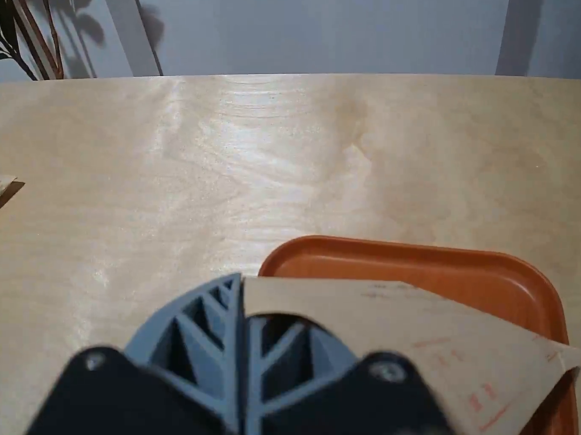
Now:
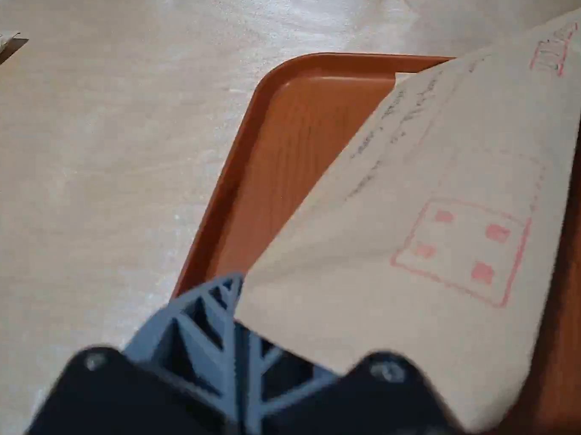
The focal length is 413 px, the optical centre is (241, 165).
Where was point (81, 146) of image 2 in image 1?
[95, 298]
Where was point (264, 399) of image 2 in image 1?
on the gripper
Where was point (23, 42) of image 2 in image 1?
[20, 186]
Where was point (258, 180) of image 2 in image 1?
hidden
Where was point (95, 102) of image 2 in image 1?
[102, 252]
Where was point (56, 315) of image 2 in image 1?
out of view
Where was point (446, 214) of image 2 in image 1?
hidden
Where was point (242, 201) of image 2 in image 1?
hidden
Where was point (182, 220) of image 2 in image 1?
hidden
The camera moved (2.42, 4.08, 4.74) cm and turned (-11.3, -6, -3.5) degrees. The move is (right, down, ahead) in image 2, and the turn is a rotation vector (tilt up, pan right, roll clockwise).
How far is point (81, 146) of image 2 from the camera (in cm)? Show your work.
Same point in image 1: (95, 298)
Lens distortion: small
Without the rotation = (95, 298) rotated by (11.3, 6, 3.5) degrees = (142, 203)
Parallax in x = 142 - 81 = 61 px
Pixels from centre = 142 - 241 = -99 px
Depth = (focal length * move right - pixels from centre * move ahead) / parallax = (413 * 2.42 - (-99) * 4.74) / 61 = (999.46 - (-469.26)) / 61 = 1468.72 / 61 = 24.1 cm
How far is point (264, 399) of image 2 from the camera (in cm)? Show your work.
Same point in image 1: it moves with the camera, so can't triangulate
Depth: about 7.1 cm
